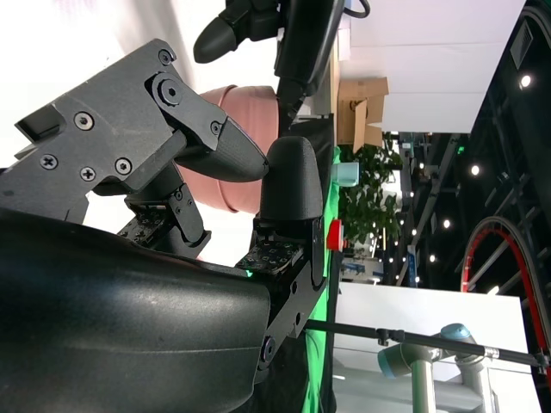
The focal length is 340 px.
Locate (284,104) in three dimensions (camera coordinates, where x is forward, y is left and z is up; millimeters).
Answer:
(305, -6, 93)

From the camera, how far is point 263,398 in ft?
2.595

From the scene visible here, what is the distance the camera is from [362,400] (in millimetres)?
1433

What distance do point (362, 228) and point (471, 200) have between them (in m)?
1.861

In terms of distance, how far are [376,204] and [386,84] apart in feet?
6.594

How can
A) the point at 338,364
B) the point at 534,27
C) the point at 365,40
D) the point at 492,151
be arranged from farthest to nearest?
1. the point at 492,151
2. the point at 534,27
3. the point at 365,40
4. the point at 338,364

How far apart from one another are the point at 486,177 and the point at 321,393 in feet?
14.477

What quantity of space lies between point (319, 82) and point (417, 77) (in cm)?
224.0

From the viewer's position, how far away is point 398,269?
16.050 ft

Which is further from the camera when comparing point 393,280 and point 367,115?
point 393,280

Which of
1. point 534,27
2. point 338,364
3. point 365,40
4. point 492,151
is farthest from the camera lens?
point 492,151

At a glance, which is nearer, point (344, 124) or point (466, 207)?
point (344, 124)

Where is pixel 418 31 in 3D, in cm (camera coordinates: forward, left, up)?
(199.7, -83.8, 105.5)

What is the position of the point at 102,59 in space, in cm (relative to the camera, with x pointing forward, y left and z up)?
(22.0, 11.5, 9.8)

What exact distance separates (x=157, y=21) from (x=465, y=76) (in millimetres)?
2393

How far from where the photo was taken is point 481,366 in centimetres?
152.8

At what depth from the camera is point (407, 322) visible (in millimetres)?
1763

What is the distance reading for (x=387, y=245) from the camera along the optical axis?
16.201 feet

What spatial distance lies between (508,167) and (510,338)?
281.3 centimetres

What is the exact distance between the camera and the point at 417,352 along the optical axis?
1.273 metres

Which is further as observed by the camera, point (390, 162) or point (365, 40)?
point (390, 162)

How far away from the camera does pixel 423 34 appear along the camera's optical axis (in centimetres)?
200.6

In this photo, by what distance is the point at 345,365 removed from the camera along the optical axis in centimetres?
172.3
